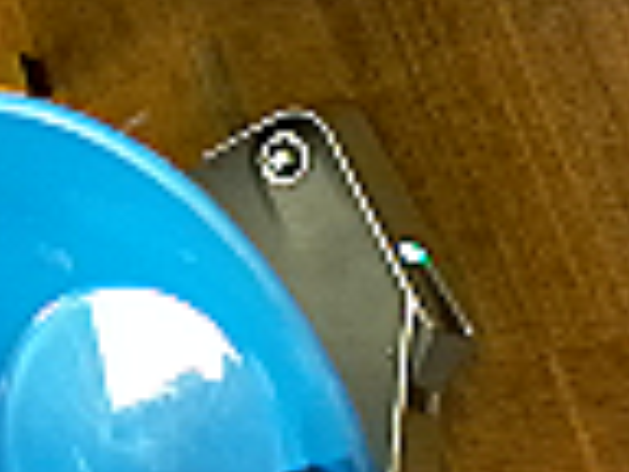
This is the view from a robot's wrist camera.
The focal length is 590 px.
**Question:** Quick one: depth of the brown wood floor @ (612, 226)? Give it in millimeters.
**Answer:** About 819 mm

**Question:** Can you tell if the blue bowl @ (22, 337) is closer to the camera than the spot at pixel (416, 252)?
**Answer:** Yes

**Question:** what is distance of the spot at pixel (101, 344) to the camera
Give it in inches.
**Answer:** About 7 in

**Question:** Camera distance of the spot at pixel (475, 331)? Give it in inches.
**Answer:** About 35 in

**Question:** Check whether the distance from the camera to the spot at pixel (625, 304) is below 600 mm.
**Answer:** No

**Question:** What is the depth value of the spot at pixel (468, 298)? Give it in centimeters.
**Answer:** About 88 cm

